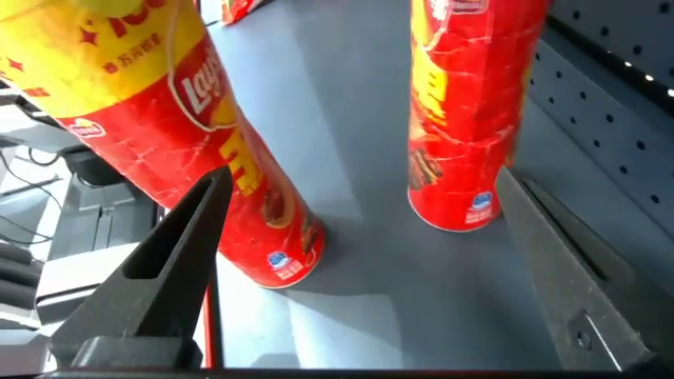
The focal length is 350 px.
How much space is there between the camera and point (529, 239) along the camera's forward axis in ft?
0.33

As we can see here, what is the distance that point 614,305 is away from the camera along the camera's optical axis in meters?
0.07

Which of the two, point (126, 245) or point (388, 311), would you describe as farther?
point (126, 245)

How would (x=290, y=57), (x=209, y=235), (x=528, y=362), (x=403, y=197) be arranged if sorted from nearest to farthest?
(x=209, y=235)
(x=528, y=362)
(x=403, y=197)
(x=290, y=57)

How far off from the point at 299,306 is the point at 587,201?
199 mm

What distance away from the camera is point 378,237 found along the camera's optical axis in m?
0.24

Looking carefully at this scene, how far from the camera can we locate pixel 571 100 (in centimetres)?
24.1

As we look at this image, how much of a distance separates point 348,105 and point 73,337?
0.30 m

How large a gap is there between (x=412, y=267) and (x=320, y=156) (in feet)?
0.43

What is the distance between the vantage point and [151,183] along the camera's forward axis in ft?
0.46

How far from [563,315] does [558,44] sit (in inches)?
9.14

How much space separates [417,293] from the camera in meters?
0.21

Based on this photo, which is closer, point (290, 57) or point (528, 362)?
point (528, 362)

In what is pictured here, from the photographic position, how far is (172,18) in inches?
4.28

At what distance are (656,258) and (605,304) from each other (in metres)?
0.18

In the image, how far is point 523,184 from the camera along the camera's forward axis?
0.349 ft

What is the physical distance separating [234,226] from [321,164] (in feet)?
0.44

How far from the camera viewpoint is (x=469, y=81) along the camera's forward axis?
133 millimetres

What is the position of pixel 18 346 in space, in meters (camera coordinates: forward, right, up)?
(0.413, -0.382, -0.191)

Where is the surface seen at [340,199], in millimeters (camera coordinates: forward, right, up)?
(269, 4, -9)

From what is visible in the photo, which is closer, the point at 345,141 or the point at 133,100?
the point at 133,100

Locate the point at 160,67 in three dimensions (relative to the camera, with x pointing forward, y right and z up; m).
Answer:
(0.111, -0.057, 0.039)

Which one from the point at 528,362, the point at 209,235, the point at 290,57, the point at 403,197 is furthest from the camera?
the point at 290,57
